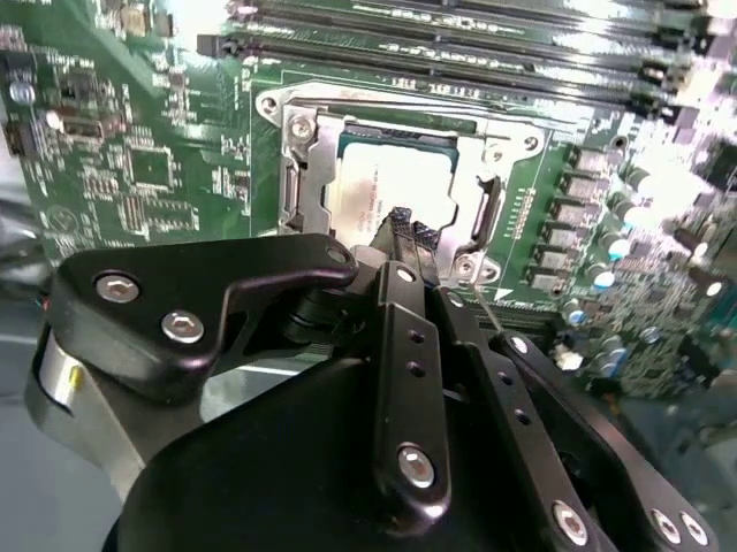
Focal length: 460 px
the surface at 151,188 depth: 17.9 cm.
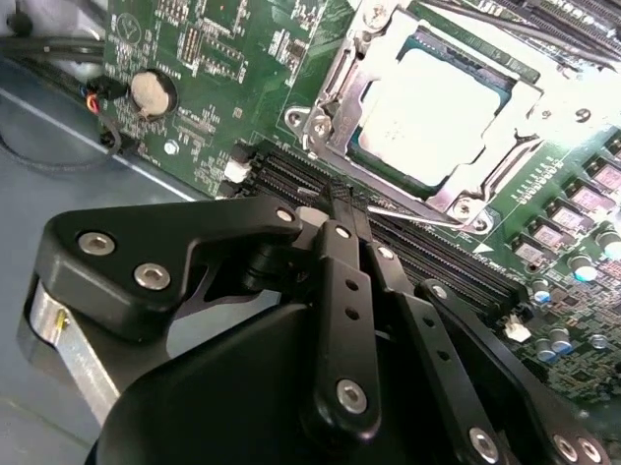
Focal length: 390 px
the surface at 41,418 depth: 11.3 cm.
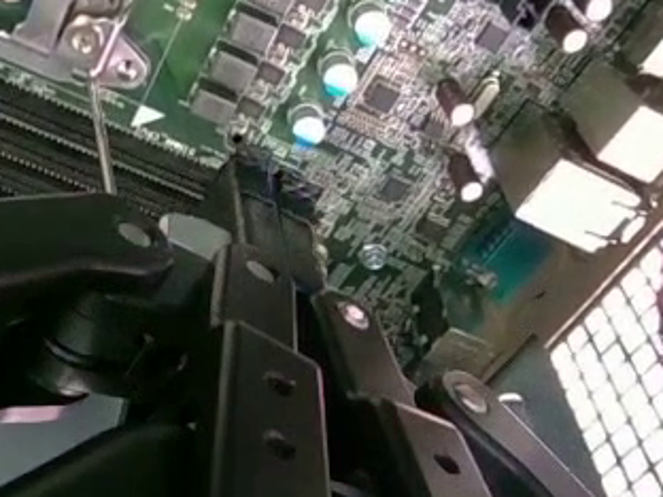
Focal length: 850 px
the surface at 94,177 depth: 21.5 cm.
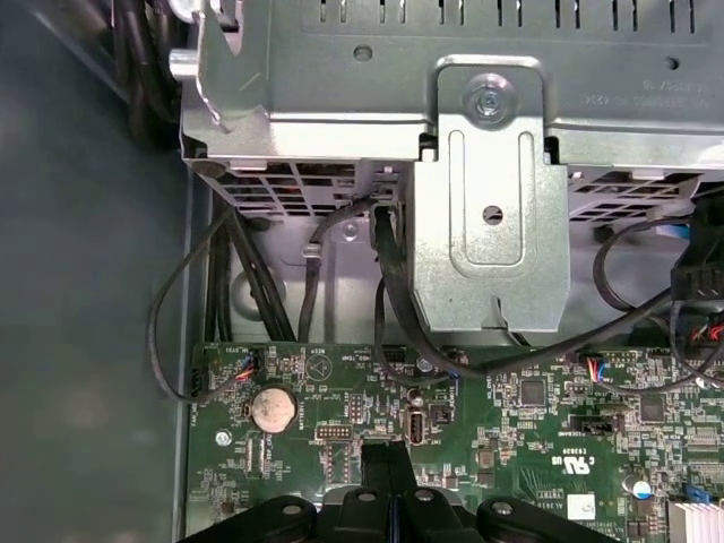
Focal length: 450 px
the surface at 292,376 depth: 21.3 cm.
